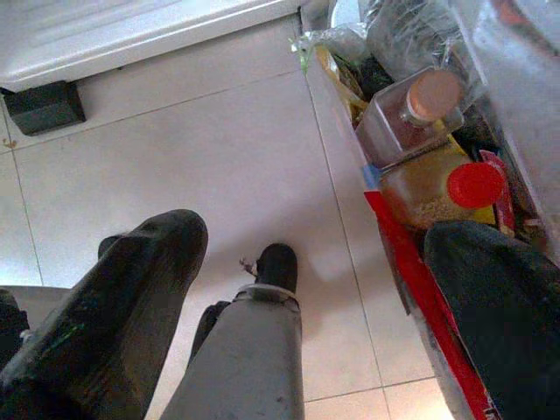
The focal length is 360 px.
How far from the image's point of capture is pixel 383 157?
0.981 ft

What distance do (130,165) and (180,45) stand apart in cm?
24.1

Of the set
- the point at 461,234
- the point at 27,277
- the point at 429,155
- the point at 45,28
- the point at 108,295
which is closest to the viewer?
the point at 108,295

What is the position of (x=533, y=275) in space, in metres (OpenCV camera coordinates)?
(0.048, 0.013, 0.067)

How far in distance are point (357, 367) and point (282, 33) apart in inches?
24.32

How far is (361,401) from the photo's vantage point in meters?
0.639

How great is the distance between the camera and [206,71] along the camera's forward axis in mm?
656

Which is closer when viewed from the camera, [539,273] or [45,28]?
[539,273]

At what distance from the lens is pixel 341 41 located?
37.9 cm

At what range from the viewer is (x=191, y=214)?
0.328 feet

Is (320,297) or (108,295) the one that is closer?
(108,295)

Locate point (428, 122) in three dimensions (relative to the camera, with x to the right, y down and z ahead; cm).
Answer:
(10.8, -6.1, 25.7)

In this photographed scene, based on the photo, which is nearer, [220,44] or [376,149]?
[376,149]

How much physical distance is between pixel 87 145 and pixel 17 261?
0.860 feet

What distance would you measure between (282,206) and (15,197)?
1.697 ft

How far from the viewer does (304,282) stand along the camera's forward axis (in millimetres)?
645

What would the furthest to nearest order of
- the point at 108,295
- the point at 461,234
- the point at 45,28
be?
the point at 45,28 > the point at 461,234 > the point at 108,295

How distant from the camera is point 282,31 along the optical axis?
0.643m

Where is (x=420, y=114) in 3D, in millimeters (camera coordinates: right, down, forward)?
(99, -65, 250)

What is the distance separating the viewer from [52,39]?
1.854ft

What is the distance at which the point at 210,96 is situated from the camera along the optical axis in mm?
659

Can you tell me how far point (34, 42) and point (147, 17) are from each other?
0.616 feet

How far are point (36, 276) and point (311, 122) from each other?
0.601m
